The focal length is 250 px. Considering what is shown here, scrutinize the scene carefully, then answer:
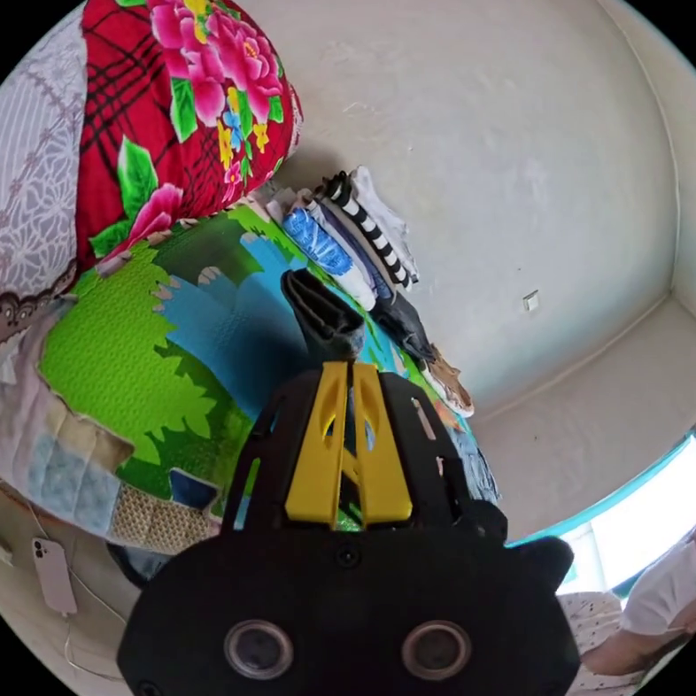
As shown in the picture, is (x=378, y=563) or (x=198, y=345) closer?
(x=378, y=563)

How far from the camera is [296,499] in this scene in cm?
6.2

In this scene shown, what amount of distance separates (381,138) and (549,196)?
2.855 ft

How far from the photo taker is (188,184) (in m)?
0.209

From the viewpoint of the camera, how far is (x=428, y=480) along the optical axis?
65 mm

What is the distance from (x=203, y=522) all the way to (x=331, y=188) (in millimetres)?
733

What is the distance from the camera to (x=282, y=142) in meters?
0.526

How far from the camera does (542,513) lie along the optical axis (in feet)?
4.411

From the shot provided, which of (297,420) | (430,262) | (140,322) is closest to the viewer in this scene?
(297,420)

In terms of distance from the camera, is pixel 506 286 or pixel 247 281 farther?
pixel 506 286

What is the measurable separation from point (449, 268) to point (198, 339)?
1.202 metres

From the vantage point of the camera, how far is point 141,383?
0.550 feet

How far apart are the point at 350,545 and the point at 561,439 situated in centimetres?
248.9

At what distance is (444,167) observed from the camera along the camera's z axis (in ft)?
2.750

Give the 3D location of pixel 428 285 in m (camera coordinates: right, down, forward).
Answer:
(0.412, -0.325, 1.227)

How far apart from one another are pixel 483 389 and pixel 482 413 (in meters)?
0.419

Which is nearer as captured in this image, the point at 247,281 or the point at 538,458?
the point at 247,281

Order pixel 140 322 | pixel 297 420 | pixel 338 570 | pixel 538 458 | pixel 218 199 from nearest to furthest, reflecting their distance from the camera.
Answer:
pixel 338 570 < pixel 297 420 < pixel 140 322 < pixel 218 199 < pixel 538 458

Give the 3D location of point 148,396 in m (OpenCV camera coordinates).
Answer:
(-0.170, 0.039, 0.169)

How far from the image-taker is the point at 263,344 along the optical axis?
0.336m

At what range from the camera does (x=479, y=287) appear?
1.232 m

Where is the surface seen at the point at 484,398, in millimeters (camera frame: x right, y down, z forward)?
(1201, 436, 1959)

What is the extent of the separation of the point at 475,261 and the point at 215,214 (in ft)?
3.858
